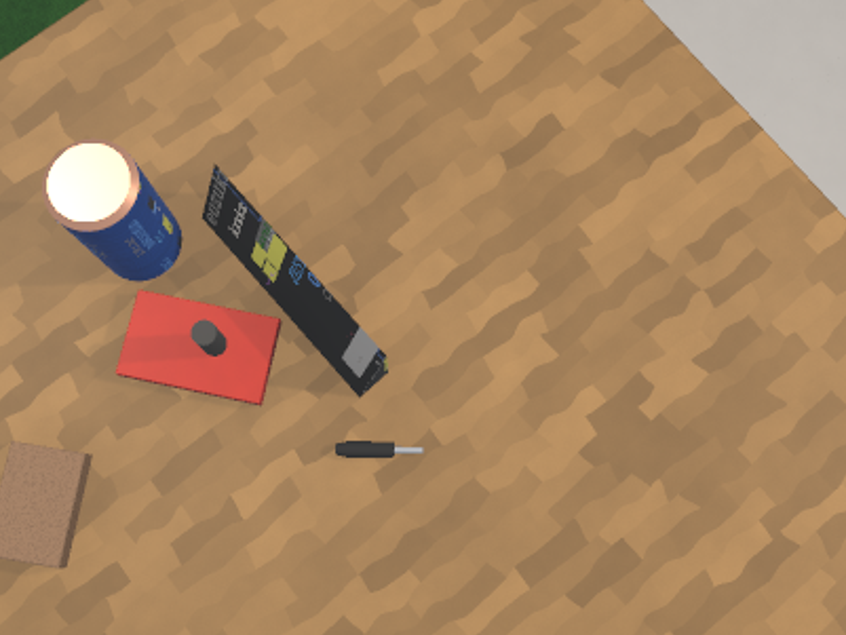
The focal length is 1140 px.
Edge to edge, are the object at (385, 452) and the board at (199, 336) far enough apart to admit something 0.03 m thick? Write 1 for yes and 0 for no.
1

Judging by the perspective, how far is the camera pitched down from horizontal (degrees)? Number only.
79

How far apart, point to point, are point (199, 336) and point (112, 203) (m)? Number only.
0.10

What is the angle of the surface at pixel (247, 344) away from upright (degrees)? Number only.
90

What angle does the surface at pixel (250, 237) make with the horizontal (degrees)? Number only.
69

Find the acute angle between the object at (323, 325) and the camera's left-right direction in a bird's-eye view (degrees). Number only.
48

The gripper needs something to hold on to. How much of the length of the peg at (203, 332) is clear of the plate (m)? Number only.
0.04

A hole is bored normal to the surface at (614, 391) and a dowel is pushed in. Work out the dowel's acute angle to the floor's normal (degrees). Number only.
0

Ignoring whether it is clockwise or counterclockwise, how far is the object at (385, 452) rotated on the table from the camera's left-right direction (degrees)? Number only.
0

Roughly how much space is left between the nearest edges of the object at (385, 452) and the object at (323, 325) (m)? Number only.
0.03

